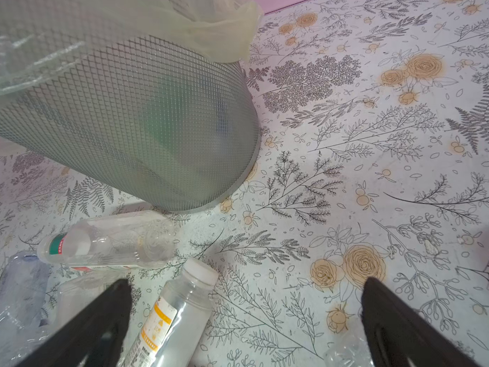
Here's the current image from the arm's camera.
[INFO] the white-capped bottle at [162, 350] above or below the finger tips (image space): below
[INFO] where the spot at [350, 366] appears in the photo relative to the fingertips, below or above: below
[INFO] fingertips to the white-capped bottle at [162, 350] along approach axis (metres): 0.062
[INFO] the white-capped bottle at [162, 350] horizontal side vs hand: left
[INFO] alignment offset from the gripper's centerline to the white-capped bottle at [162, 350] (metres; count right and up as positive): [-0.080, -0.163]
